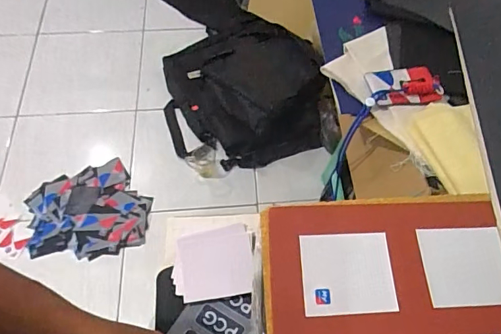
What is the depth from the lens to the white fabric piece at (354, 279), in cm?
48.2
